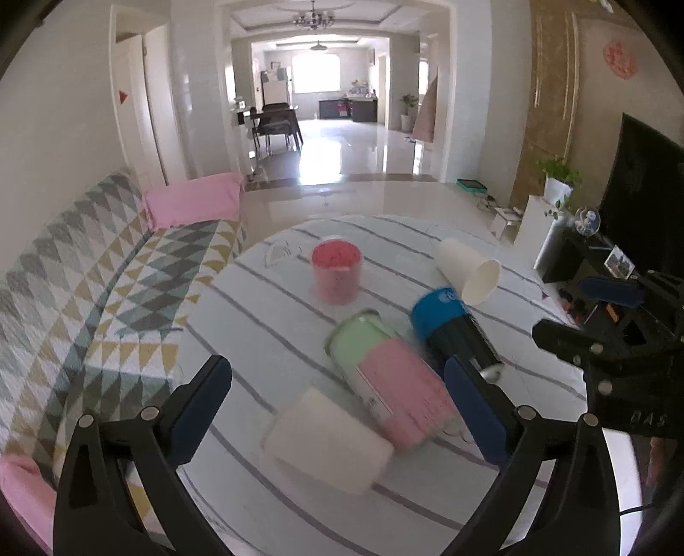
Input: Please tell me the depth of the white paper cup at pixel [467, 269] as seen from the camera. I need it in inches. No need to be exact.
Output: Approximately 12in.
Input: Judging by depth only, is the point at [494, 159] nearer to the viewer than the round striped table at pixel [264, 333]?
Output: No
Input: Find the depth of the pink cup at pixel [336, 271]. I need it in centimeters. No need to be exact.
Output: The camera is 29cm from the pink cup at pixel [336, 271].
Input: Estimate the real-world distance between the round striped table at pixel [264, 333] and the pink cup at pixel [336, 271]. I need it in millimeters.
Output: Estimated: 111mm.
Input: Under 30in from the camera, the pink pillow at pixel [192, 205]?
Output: No
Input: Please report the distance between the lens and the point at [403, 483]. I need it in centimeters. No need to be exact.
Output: Maybe 17cm.
